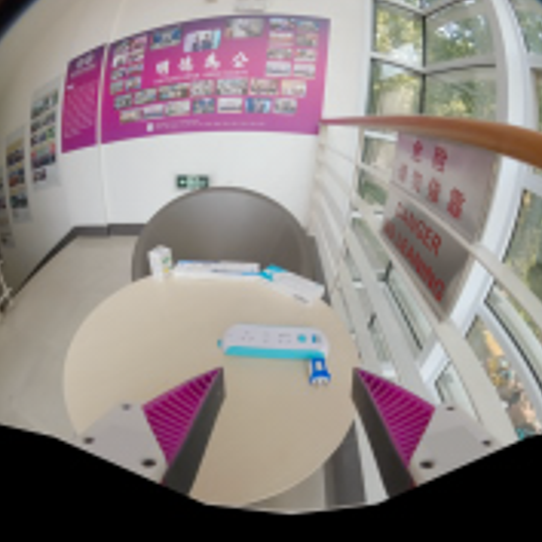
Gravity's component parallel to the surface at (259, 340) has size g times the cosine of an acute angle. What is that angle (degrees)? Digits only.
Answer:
87
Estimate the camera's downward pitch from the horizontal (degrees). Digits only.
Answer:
32
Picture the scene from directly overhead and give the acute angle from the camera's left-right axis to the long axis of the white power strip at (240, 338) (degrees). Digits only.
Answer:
3
